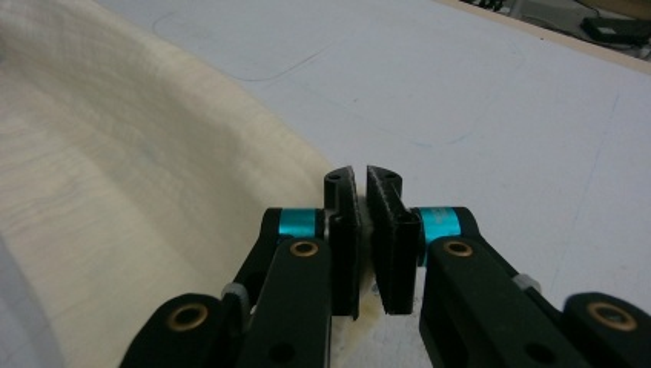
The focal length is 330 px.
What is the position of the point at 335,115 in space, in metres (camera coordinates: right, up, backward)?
(0.007, 0.045, -0.220)

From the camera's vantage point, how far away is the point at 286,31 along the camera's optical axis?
289mm

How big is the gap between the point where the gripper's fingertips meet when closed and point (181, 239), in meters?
0.087

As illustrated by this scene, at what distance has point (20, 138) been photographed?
196 millimetres

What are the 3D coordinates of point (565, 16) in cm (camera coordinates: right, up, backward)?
(134.3, 93.6, -184.8)

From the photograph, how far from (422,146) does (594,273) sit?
10.6 cm

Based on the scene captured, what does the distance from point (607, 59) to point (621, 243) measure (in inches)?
8.04

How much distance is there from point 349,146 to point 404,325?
10.6 cm

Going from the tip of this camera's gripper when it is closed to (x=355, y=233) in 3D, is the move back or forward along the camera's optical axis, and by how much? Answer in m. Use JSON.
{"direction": "back", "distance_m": 0.036}

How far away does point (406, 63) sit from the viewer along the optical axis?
0.263 meters

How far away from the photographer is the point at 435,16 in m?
0.321

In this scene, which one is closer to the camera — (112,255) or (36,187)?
(112,255)

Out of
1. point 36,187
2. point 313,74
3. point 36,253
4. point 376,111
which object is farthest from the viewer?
point 313,74

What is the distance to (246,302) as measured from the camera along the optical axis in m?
0.064

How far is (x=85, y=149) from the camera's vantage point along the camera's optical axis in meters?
0.190

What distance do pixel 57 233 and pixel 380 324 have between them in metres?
0.155

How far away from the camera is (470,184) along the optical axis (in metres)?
0.187

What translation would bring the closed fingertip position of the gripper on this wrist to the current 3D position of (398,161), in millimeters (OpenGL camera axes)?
(34, 19, -84)

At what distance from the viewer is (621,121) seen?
0.750ft

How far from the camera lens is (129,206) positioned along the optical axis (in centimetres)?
16.8

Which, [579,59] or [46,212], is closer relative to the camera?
[46,212]

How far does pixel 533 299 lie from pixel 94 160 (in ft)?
0.694

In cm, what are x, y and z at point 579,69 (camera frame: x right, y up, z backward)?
(20.7, 9.3, -26.9)

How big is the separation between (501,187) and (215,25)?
263mm

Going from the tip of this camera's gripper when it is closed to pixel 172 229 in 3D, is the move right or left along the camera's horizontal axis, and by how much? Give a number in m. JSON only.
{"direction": "left", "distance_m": 0.081}

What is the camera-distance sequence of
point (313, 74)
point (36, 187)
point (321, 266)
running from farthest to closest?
point (313, 74) > point (36, 187) > point (321, 266)

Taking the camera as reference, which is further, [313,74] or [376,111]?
[313,74]
